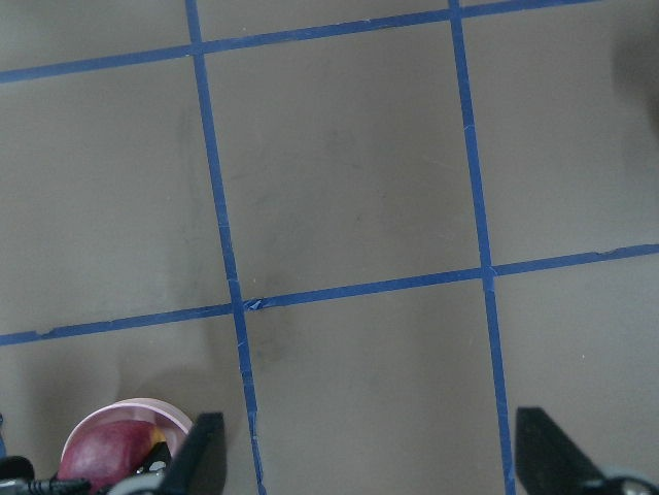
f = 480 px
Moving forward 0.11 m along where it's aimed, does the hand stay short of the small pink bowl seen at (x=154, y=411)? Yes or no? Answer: Yes
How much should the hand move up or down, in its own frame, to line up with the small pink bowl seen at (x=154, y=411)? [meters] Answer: Down 0.11 m
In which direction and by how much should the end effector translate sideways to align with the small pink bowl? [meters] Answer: Left 0.17 m
